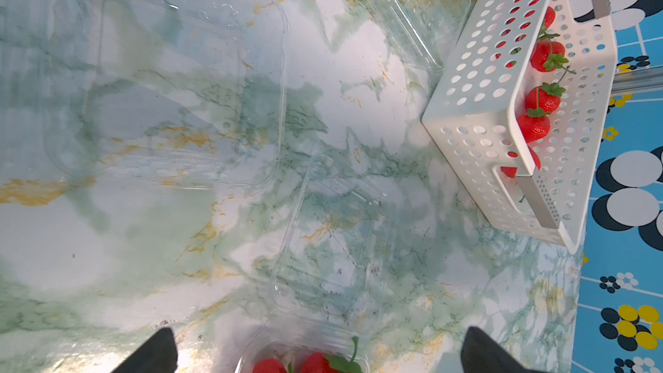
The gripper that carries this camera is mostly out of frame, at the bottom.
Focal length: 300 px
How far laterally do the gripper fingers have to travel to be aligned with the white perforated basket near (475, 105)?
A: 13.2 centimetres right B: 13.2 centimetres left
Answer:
A
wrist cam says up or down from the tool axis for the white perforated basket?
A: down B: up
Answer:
B
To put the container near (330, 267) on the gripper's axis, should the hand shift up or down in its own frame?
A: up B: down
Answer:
B
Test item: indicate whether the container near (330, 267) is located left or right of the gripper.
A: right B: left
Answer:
A
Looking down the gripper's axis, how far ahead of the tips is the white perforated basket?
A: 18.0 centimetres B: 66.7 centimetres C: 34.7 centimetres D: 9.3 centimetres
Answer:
A
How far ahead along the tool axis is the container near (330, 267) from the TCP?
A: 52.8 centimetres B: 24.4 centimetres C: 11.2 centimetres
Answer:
C
